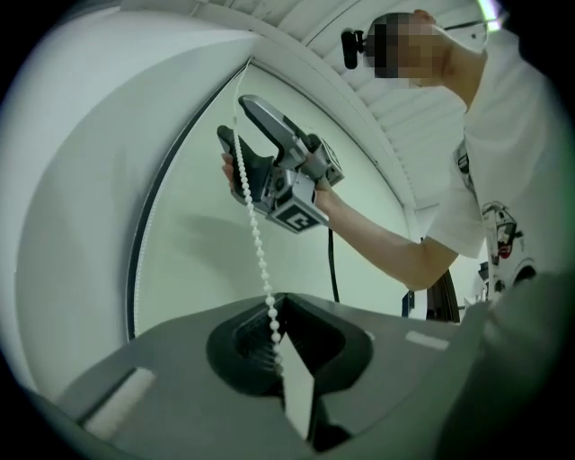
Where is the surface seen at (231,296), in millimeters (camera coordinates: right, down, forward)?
(-113, 138, 244)

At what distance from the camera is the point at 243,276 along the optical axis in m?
0.271

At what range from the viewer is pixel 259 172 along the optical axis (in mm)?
179

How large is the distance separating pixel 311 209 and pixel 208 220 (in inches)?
8.68

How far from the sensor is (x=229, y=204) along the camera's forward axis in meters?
0.296

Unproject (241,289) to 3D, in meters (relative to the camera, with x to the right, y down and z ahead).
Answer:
(-0.096, 0.128, 0.260)

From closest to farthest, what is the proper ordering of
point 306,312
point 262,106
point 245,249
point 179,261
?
point 306,312 < point 262,106 < point 179,261 < point 245,249

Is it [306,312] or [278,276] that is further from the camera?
[278,276]

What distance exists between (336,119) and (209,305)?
145.4 centimetres

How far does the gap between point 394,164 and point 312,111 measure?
5.304 feet

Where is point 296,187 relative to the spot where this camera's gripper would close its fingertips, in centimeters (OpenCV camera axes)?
(0.2, -9.7, 3.1)

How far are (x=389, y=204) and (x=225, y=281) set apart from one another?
1.829 meters

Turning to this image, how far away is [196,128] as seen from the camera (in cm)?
28.2

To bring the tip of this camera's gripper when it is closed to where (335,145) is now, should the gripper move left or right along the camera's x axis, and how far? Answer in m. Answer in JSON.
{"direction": "right", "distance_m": 0.318}

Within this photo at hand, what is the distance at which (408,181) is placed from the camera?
6.646ft

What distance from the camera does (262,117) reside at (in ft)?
0.418

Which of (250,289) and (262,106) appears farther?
(250,289)

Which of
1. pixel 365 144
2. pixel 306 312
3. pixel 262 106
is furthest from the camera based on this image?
pixel 365 144

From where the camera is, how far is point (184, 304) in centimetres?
18.9

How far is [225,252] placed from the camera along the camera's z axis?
0.264 meters

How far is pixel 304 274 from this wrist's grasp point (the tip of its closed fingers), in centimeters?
26.7

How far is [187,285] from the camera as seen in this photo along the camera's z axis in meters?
0.203

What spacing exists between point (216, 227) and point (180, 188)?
117mm

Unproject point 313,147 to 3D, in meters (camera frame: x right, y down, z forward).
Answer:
(0.034, -0.108, 0.165)

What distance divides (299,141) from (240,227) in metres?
0.218

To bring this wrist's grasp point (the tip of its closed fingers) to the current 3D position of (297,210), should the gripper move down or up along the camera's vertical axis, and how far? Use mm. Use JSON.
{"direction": "up", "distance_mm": 73}

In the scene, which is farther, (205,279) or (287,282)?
(287,282)
